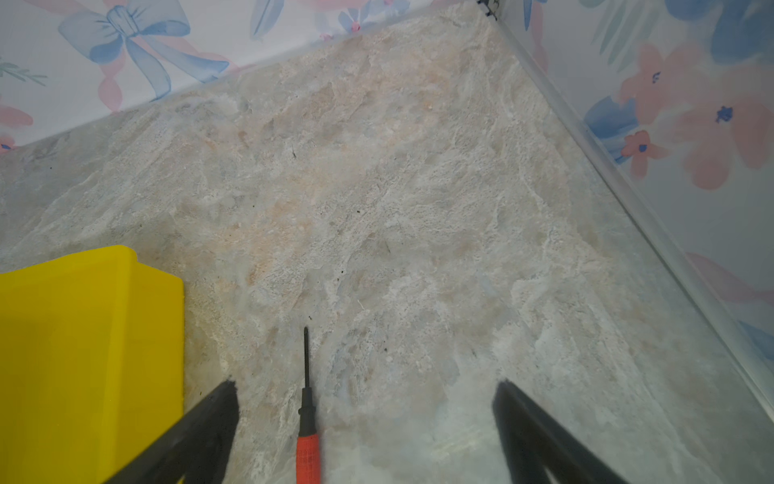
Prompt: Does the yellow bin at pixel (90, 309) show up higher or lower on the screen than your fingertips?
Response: higher

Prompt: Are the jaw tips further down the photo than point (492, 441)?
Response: no

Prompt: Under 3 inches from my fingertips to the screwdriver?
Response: no

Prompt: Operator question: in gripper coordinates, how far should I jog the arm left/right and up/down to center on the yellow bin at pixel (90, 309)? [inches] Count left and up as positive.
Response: [+11.1, -3.7]

